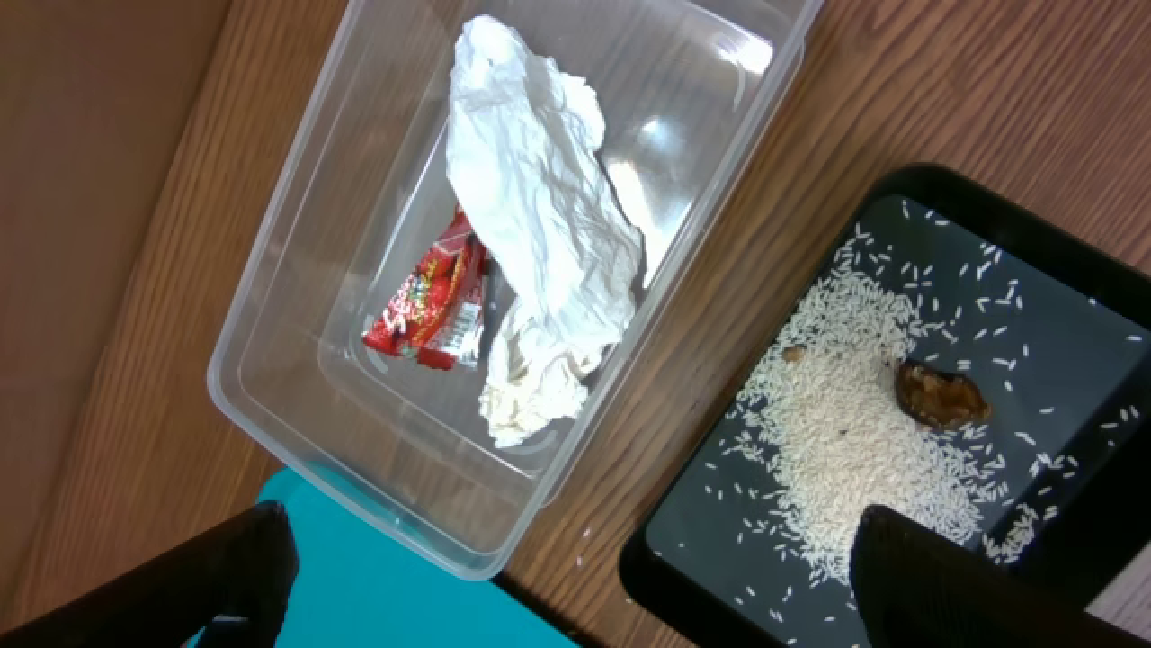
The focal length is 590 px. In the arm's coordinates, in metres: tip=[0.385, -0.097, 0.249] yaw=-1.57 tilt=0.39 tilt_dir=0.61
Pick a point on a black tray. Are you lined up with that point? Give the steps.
Black tray: pixel (1081, 375)
Spot straight below the gripper: (672, 335)
Error right in the image ≈ 0.204 m
Error up in the image ≈ -0.011 m
Image right, in the arm's axes = (cos(yaw), sin(yaw)) = (cos(-1.57), sin(-1.57)) = (0.001, -1.000)
Image up, in the arm's axes = (-sin(yaw), cos(yaw)) = (1.000, 0.001)
Move = error right · image right + error up · image up = 0.204 · (0.001, -1.000) + (-0.011) · (1.000, 0.001) = (-0.011, -0.204) m
New position = tip + move = (0.385, -0.097) + (-0.011, -0.204) = (0.374, -0.301) m
Length of the move = √((-0.011)² + (-0.204)²) = 0.204 m
Lined up (within 0.02 m)? 0.204 ≥ 0.02, so no
